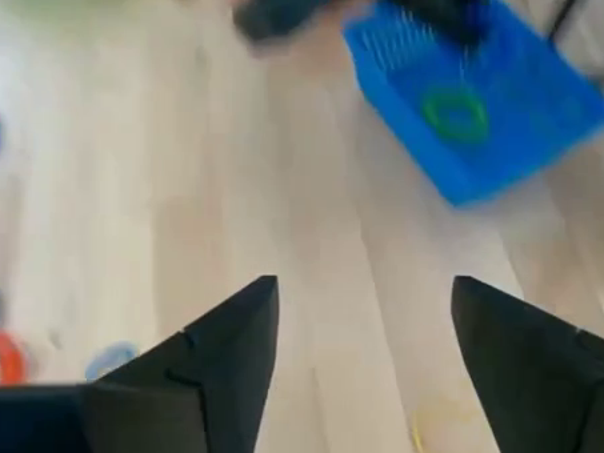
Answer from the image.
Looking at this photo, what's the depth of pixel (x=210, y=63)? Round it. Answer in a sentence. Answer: I'd estimate 36 cm.
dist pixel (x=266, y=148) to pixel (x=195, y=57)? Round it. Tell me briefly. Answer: Around 11 cm.
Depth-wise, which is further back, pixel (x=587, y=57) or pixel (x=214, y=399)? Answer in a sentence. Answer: Pixel (x=587, y=57) is more distant.
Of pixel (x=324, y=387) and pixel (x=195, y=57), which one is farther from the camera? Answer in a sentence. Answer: Pixel (x=195, y=57) is farther.
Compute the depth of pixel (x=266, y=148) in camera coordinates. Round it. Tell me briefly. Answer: Around 33 cm.
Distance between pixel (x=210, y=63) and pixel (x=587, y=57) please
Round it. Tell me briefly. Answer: Somewhere around 32 cm.
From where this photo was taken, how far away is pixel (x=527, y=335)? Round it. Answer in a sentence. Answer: That's 7 cm.
